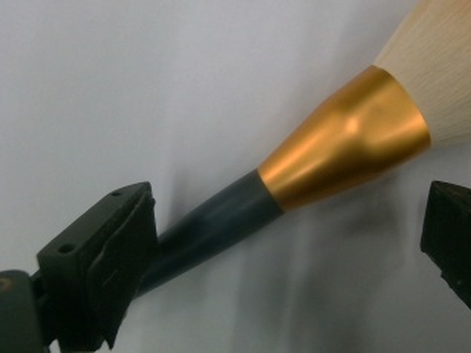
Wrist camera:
If this photo were printed across a two-page spread, which page would the gold ferrule be on, right or left? Return JSON.
Answer:
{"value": "right"}
Suppose you stand behind the camera facing the same way. Which shoulder, right or left, is the gold ferrule closer to? Return JSON.
Answer:
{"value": "right"}
